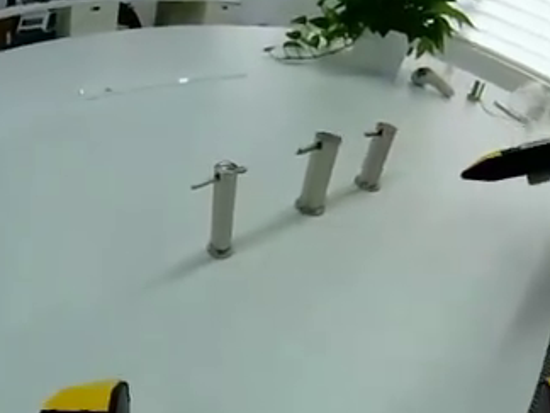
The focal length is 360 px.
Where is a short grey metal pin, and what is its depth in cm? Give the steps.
Position in the image: (384, 133)
Edge pixels: (363, 189), (384, 122)
Apparent size = √((384 − 363)² + (189 − 122)²) = 70 px
True size ≈ 6.7 cm
Distance = focal length × true size ÷ apparent size = 360 × 6.7 ÷ 70 = 34.5 cm
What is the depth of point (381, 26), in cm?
73.5
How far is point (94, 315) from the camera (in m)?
0.165
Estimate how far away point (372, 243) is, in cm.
28.0
